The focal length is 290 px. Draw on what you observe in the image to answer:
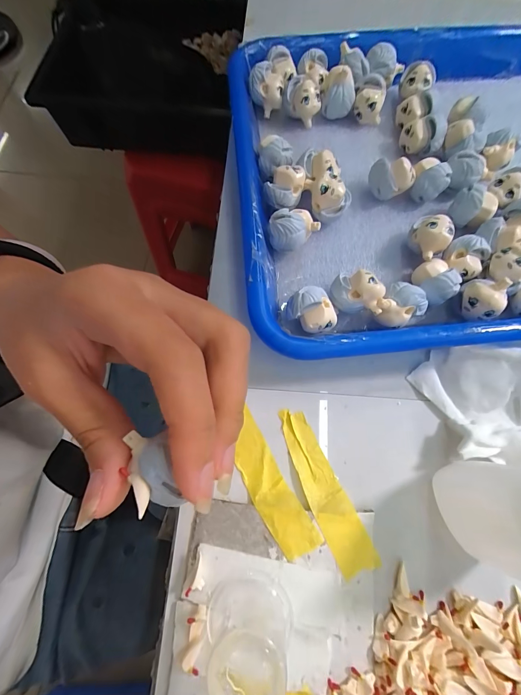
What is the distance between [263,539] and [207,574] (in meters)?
0.03

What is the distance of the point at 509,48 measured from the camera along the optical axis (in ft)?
0.77

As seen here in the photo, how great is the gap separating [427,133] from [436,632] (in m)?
0.28

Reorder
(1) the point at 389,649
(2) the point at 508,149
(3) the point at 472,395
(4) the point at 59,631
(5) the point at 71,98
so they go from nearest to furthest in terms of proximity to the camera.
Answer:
(1) the point at 389,649
(3) the point at 472,395
(2) the point at 508,149
(4) the point at 59,631
(5) the point at 71,98

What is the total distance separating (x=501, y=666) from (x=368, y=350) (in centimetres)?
14.7

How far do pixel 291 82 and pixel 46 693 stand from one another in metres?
1.20

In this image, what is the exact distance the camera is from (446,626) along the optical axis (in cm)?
13.3

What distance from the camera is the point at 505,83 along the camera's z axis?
0.24 m

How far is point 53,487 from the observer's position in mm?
241

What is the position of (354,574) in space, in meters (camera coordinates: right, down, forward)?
(0.045, 0.109, 0.140)

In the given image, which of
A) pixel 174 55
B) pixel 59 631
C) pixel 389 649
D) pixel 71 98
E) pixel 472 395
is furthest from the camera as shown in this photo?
pixel 174 55

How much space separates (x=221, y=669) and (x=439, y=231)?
22.0 centimetres

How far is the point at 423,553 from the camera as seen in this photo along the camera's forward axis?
147mm

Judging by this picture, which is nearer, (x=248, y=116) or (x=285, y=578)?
(x=285, y=578)

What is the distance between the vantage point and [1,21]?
144.1 centimetres

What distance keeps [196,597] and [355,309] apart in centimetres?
16.2

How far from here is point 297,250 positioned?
0.587ft

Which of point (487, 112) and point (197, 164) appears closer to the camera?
point (487, 112)

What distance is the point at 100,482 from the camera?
93 millimetres

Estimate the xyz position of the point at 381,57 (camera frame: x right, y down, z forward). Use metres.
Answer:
(0.087, -0.209, 0.210)

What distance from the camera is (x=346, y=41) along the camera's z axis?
0.21 meters

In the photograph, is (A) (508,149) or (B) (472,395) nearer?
(B) (472,395)

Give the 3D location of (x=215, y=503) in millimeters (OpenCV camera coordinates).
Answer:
(-23, 80, 150)
